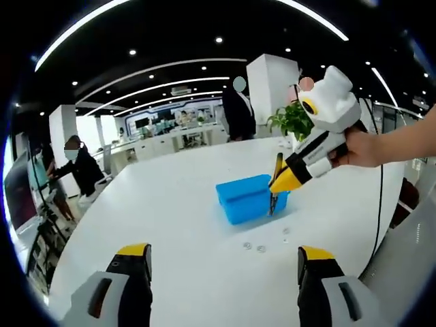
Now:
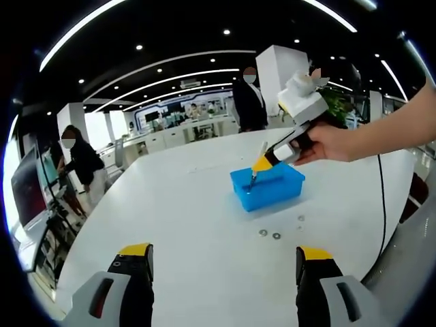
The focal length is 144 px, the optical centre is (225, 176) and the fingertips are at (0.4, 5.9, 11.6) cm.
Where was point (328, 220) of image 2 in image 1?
[313, 232]
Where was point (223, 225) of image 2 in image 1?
[209, 238]
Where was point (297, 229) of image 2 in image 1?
[282, 241]
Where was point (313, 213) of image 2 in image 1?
[299, 225]
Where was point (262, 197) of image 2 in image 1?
[247, 210]
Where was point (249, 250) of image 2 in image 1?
[234, 263]
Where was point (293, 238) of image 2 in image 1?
[278, 251]
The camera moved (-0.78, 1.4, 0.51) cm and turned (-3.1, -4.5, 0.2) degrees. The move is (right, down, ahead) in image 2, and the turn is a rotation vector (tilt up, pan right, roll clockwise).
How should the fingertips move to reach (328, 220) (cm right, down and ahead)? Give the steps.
Match in image 1: (313, 232)
Lens distortion: too large to triangulate
Depth by eye ≈ 24.7 cm
Right of the camera ≈ 22.6 cm
Down from the camera ≈ 9.6 cm
From the fingertips = (right, down, depth) − fingertips = (22.6, 9.6, 24.7) − (0.4, 5.9, 11.6) = (22.2, 3.7, 13.1) cm
Is that point where the fingertips would close? no
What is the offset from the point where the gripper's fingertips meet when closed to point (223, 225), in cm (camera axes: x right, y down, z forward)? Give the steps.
Match in image 1: (209, 238)
Lens distortion: small
Without the rotation = (209, 238) rotated by (3.1, 4.5, -0.2) degrees = (221, 229)
Parallax in y = 229 − 225 = 4 px, too small to triangulate
Depth by eye ≈ 29.9 cm
Right of the camera ≈ -0.4 cm
Down from the camera ≈ 10.7 cm
From the fingertips = (right, down, depth) − fingertips = (-0.4, 10.7, 29.9) − (0.4, 5.9, 11.6) = (-0.8, 4.8, 18.3) cm
Is that point where the fingertips would close? no
